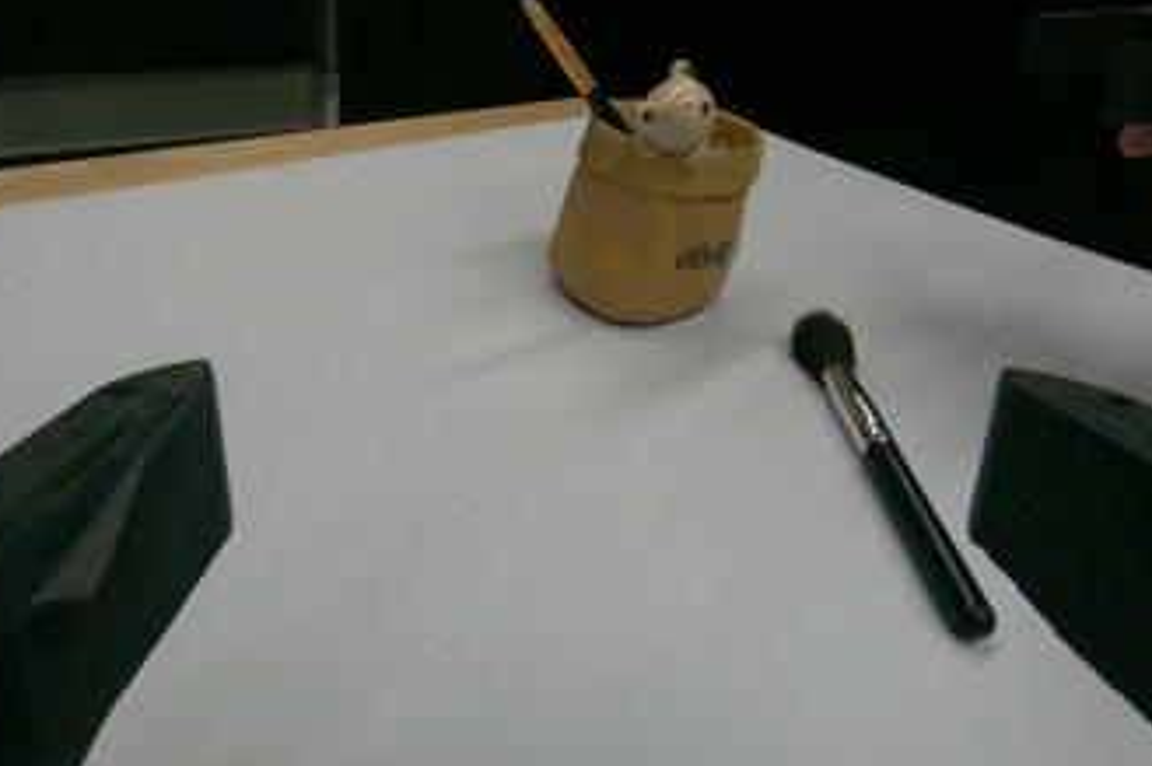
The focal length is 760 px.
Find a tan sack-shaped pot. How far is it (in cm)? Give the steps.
Location: (642, 246)
Edge pixels: (568, 189), (737, 235)
Span in the image = sqrt((737 - 568)^2 + (235 - 189)^2) = 175 px
True span: about 7.4 cm
Distance = focal length * true span / span in the image = 760 * 7.4 / 175 = 32.1 cm
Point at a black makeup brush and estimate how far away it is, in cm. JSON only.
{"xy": [824, 348], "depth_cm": 30.9}
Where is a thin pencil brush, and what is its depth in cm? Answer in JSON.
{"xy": [554, 36], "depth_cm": 29.1}
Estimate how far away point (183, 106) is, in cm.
163.8
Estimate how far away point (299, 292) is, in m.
0.321
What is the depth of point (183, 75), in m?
1.606
